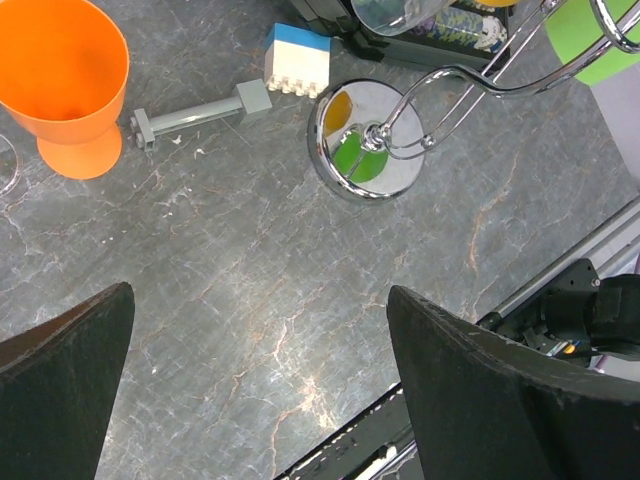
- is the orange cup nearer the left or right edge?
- left
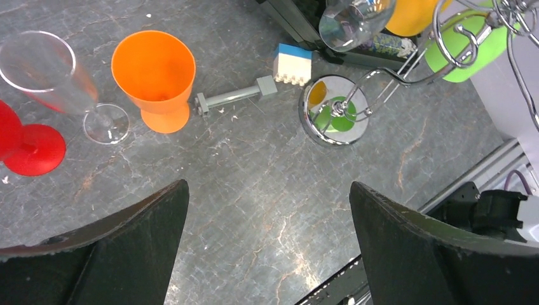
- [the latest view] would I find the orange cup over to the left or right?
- left
